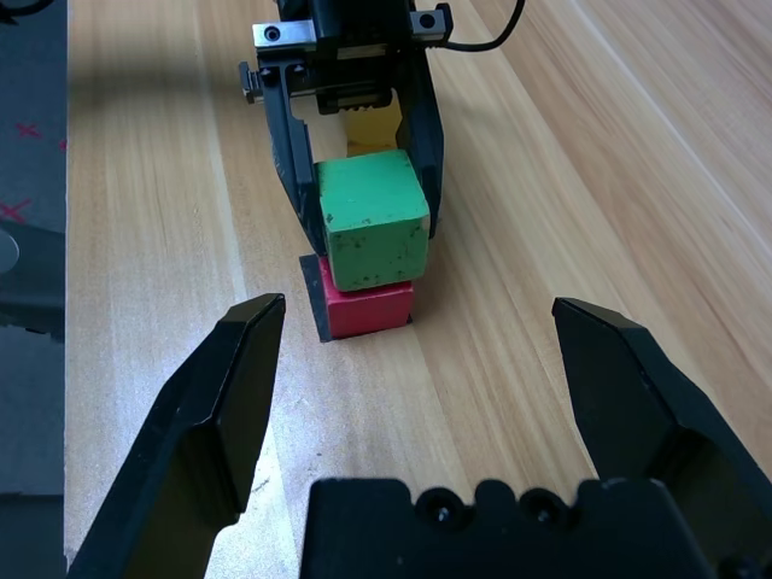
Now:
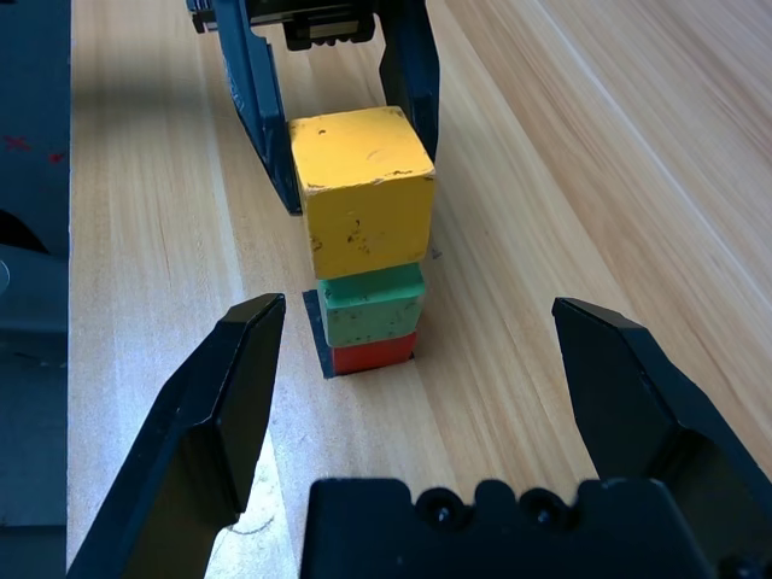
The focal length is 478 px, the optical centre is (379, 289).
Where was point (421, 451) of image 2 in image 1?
[418, 414]
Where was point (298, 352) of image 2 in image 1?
[294, 316]
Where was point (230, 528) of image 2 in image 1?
hidden
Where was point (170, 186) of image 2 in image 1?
[167, 154]
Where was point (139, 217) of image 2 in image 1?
[136, 185]
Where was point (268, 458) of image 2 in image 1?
hidden
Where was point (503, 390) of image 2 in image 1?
[503, 353]
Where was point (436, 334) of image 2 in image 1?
[434, 298]
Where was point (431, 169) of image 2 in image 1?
moved
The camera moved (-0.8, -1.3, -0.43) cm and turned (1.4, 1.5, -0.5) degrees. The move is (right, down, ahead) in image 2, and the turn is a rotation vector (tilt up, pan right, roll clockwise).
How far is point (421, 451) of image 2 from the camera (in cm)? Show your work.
In image 1: (418, 414)
Lens distortion: small
Corrected for the turn = (418, 414) rotated by (-1.4, -1.5, 0.5) degrees = (404, 427)
Shift in y = 427 - 451 = -24 px
Pixels from centre = 427 - 289 = 138 px
Depth = (focal length * move down - pixels from centre * move ahead) / shift = (478 * (-1.3) - 138 * (-0.43)) / (-24) = (-621.4 - (-59.34)) / (-24) = -562.06 / (-24) = 23.4 cm
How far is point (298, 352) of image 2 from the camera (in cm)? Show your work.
In image 1: (294, 316)
Lens distortion: small
Corrected for the turn = (294, 316) rotated by (-1.4, -1.5, 0.5) degrees = (281, 327)
Shift in y = 327 - 352 = -25 px
Pixels from centre = 327 - 289 = 38 px
Depth = (focal length * move down - pixels from centre * move ahead) / shift = (478 * (-1.3) - 38 * (-0.43)) / (-25) = (-621.4 - (-16.34)) / (-25) = -605.06 / (-25) = 24.2 cm
